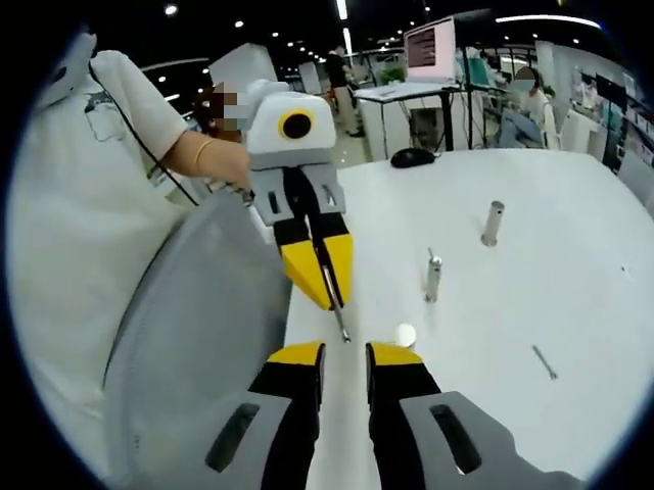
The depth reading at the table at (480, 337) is 17.8 cm.
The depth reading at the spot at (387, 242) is 31.5 cm.
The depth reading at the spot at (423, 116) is 202.0 cm.
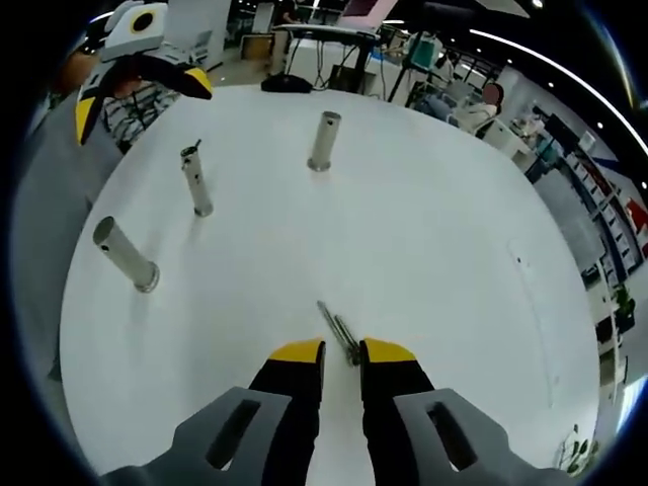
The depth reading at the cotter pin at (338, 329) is 13.8 cm.
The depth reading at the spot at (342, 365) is 12.6 cm.
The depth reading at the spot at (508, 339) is 16.4 cm.
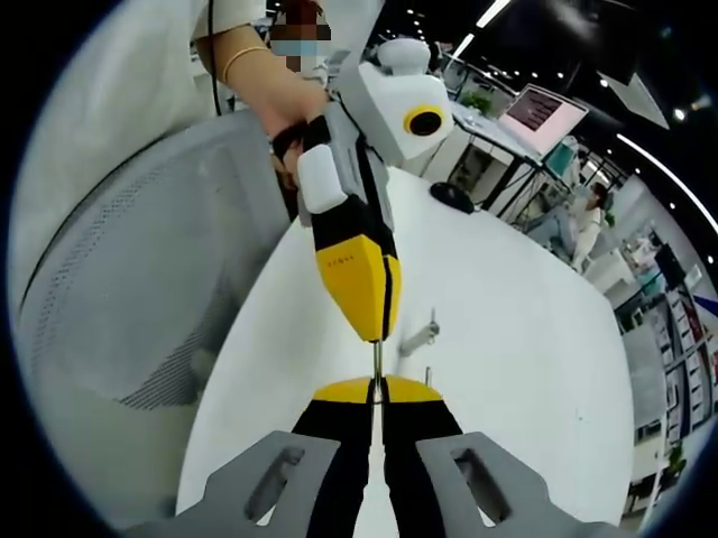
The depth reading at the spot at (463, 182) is 237.2 cm.
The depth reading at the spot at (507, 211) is 190.1 cm.
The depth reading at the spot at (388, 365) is 23.4 cm.
